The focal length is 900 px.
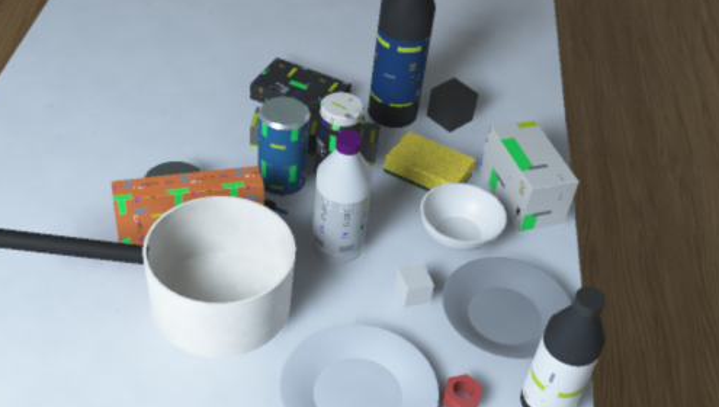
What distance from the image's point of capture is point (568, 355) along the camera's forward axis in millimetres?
914

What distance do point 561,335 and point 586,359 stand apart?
0.120 ft

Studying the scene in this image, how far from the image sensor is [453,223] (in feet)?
3.978

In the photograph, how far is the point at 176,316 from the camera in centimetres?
98.4

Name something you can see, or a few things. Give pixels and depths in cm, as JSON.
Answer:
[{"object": "pot", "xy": [198, 266], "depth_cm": 111.3}, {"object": "plate", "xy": [359, 390], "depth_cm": 100.2}, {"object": "bottle", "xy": [342, 201], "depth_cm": 107.0}]

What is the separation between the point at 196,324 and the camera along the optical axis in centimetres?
98.1

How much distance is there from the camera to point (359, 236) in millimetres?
1125

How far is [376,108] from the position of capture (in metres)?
1.344

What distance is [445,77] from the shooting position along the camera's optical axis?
1462 millimetres

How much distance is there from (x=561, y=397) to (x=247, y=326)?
0.348m

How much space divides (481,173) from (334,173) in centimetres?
31.5

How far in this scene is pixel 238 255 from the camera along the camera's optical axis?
44.64 inches

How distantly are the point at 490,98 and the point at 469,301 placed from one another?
0.434 metres

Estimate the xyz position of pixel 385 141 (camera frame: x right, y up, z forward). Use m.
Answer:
(0.038, 0.090, 1.330)

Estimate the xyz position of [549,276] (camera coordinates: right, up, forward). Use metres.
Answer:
(0.238, -0.092, 1.131)
